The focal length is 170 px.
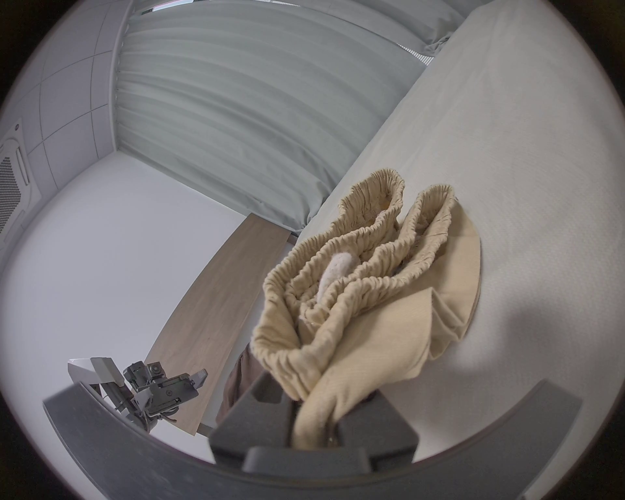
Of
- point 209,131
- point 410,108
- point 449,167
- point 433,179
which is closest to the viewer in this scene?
point 449,167

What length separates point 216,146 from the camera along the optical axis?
1024 mm

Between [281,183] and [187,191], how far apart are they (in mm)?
917

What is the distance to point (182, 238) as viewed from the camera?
3.423ft

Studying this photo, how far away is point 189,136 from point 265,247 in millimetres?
1085

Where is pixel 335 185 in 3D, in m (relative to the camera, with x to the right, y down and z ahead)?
(0.156, -0.439, 1.087)

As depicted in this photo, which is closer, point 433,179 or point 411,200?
point 433,179

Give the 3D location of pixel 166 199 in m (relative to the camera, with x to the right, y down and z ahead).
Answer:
(-1.249, -0.443, 1.141)

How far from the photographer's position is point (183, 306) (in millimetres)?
794

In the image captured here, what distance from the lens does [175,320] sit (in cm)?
73.0

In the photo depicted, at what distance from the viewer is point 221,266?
1.024 metres

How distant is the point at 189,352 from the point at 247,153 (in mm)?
1271

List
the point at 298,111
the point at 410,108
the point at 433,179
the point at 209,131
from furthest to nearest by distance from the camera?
1. the point at 209,131
2. the point at 298,111
3. the point at 410,108
4. the point at 433,179

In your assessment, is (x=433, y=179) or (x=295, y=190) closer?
(x=433, y=179)

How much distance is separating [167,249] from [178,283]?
284 millimetres

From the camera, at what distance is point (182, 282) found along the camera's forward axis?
885 mm

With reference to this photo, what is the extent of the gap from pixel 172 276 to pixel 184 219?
19.63 inches

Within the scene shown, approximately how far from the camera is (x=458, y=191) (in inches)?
5.24

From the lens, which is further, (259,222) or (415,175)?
(259,222)

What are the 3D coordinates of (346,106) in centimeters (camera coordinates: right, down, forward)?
(18.5, -76.8, 72.2)

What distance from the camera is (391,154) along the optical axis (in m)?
0.373

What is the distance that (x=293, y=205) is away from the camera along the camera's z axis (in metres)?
1.262

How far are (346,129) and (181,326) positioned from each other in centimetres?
142.1
